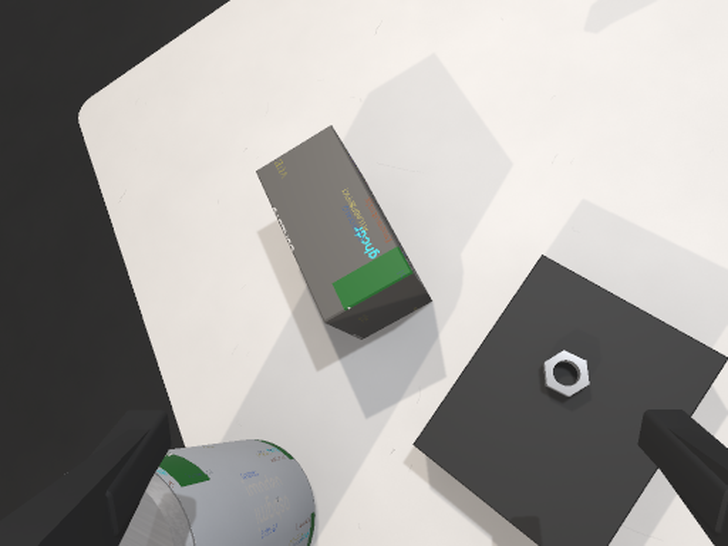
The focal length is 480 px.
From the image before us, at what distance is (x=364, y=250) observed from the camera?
0.212 metres

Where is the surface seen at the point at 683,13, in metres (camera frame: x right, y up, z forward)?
(0.175, 0.142, 0.264)

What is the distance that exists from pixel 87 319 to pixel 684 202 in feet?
1.186

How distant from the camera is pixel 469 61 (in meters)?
0.292

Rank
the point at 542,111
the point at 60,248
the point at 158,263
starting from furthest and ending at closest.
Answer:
the point at 60,248 → the point at 158,263 → the point at 542,111

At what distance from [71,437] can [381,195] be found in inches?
9.69

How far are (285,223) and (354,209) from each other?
0.034m

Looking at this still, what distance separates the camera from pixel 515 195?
0.263m

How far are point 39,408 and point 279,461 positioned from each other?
188 mm

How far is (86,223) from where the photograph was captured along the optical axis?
1.136ft

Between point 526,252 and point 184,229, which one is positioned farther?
point 184,229

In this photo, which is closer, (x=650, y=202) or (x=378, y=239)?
(x=378, y=239)

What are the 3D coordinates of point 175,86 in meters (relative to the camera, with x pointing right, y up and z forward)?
(-0.139, 0.138, 0.354)

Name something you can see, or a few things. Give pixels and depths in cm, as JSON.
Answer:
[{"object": "nut", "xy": [580, 373], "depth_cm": 19.5}, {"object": "can", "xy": [225, 498], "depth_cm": 18.1}, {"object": "box", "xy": [341, 238], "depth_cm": 21.7}]

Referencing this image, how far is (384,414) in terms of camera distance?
252 millimetres

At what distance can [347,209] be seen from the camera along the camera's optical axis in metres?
0.220

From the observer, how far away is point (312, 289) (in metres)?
0.215

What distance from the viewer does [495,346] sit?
21.5 cm
